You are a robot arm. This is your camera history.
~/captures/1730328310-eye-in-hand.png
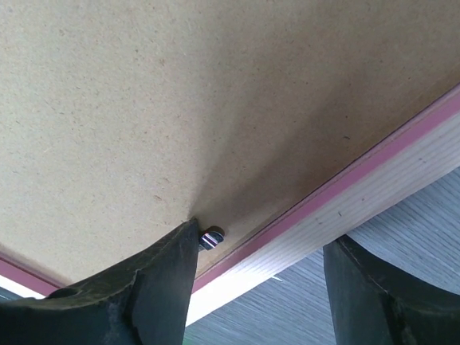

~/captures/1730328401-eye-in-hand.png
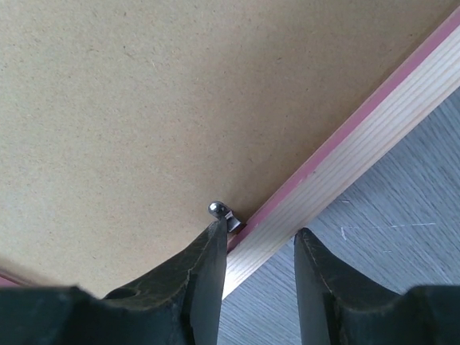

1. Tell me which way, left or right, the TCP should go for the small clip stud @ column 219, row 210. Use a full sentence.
To line up with the small clip stud @ column 219, row 210, the gripper must shift left.
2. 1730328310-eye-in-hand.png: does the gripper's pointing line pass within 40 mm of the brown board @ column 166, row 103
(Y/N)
N
